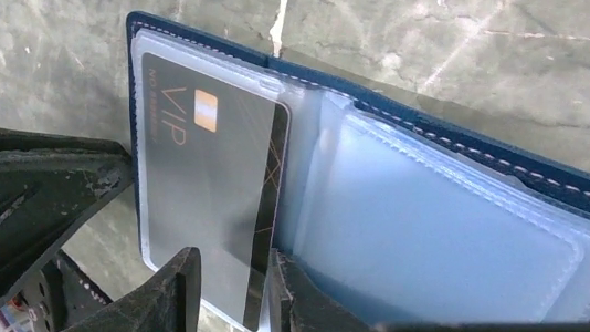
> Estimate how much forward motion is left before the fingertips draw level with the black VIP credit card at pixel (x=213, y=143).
2.1cm.
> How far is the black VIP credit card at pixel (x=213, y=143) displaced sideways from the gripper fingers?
Left by 0.6cm.
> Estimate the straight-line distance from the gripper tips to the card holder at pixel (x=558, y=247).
8.8cm.
